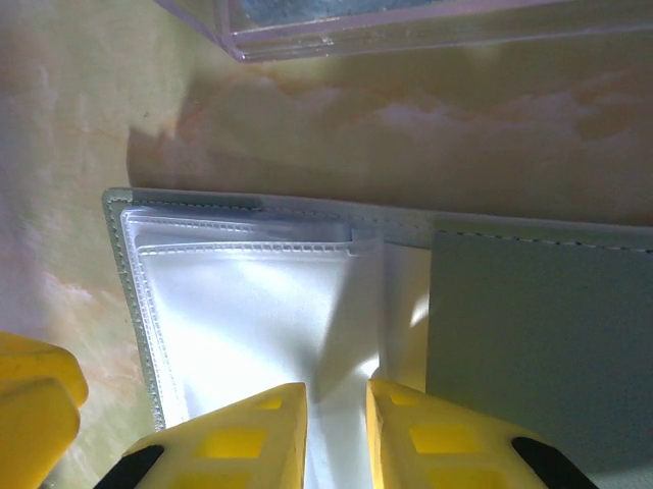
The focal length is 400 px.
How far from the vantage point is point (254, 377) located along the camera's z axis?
0.376 feet

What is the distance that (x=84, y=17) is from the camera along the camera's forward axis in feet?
0.36

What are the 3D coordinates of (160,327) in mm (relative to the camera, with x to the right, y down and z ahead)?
(-54, 27, 127)

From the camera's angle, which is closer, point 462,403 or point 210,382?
point 462,403

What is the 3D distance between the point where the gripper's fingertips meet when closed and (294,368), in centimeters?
1.7

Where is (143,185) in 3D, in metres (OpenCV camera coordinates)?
(-0.057, -0.018, 0.121)

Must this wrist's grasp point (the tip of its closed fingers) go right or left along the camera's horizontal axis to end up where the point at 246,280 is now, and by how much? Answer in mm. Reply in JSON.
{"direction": "left", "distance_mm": 23}

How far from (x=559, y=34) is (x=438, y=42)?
0.74 inches

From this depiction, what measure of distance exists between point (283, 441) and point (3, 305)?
0.22 metres

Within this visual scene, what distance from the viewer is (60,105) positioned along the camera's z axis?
0.421ft

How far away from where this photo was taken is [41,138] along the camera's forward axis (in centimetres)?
14.0

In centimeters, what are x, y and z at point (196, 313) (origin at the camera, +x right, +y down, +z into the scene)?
(-3.9, 2.0, 11.7)

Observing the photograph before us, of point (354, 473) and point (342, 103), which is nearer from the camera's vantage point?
point (342, 103)

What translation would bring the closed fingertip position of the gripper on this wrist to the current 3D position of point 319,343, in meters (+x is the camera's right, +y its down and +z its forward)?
(-0.004, -0.012, 0.006)

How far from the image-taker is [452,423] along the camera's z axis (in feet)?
0.23

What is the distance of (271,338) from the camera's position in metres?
0.11

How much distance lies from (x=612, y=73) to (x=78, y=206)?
0.16 meters

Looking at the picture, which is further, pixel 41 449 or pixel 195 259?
pixel 195 259

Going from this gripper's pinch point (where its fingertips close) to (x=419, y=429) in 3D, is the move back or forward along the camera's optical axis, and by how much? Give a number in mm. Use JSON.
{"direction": "back", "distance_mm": 23}

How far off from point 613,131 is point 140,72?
4.32 inches

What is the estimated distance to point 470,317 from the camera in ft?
0.25

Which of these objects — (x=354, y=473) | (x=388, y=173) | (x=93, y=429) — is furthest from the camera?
(x=93, y=429)

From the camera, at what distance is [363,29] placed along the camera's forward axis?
0.07m

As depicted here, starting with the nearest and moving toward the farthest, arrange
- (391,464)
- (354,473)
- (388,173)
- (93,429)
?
1. (391,464)
2. (388,173)
3. (354,473)
4. (93,429)

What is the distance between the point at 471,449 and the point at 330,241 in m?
0.05

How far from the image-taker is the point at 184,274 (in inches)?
4.43

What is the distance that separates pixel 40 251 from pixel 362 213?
155mm
